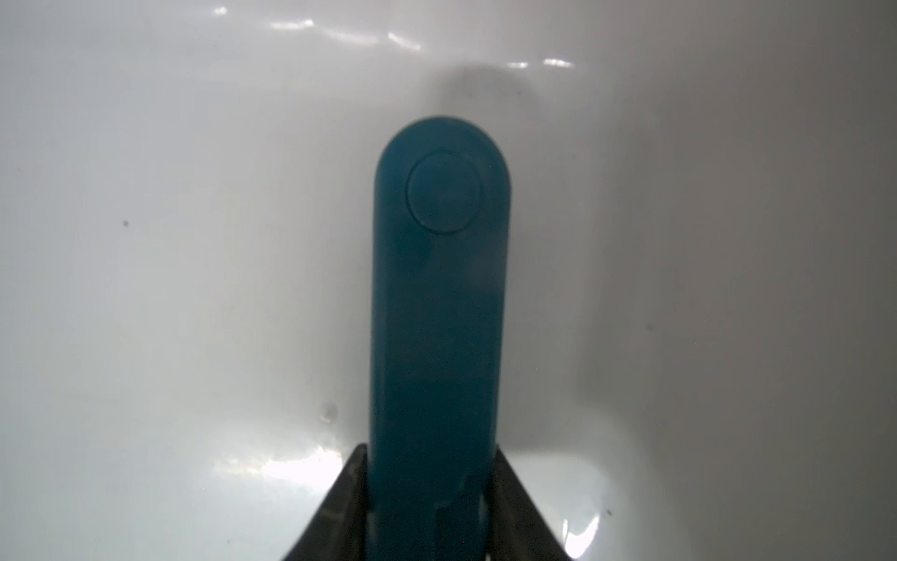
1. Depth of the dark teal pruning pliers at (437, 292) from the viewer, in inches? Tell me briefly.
Close to 2.7 inches.
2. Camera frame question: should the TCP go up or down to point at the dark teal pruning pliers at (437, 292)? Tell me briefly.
Shift up.
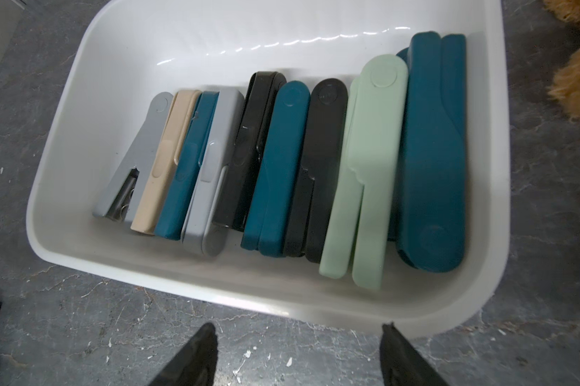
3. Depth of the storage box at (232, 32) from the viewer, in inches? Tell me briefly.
Close to 9.4 inches.
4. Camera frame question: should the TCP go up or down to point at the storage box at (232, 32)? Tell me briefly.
Shift up.
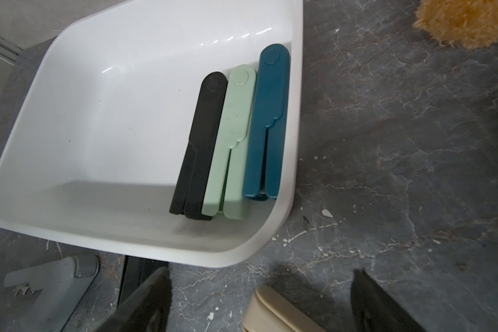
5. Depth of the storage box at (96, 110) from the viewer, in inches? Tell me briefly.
Close to 12.9 inches.
